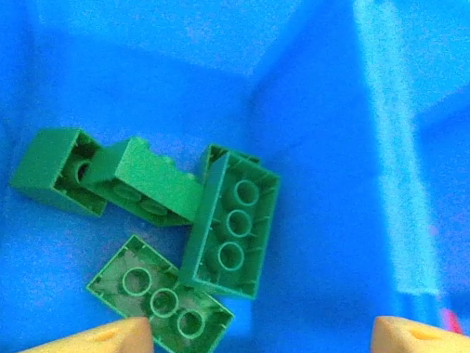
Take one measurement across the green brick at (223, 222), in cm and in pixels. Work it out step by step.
Real size ≈ 3.5 cm
Edge pixels: (196, 216), (269, 233)
Size in the image = √((269 - 196)² + (233 - 216)²) = 75 px
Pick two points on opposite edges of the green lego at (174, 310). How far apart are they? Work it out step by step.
Real size ≈ 6.4 cm
Edge pixels: (110, 261), (216, 343)
Size in the image = √((216 - 110)² + (343 - 261)²) = 134 px
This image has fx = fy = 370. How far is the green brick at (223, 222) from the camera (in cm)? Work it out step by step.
Depth = focal length · real size / size in the image = 370 · 3.5 / 75 = 17.3 cm
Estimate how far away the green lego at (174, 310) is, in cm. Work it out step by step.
Depth = focal length · real size / size in the image = 370 · 6.4 / 134 = 17.7 cm
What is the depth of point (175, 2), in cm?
19.0
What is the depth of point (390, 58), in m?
0.149
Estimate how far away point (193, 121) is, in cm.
22.6
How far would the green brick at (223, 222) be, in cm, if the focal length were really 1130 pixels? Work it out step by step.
Depth = focal length · real size / size in the image = 1130 · 3.5 / 75 = 52.7 cm
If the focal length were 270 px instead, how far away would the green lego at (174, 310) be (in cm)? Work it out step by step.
Depth = focal length · real size / size in the image = 270 · 6.4 / 134 = 12.9 cm
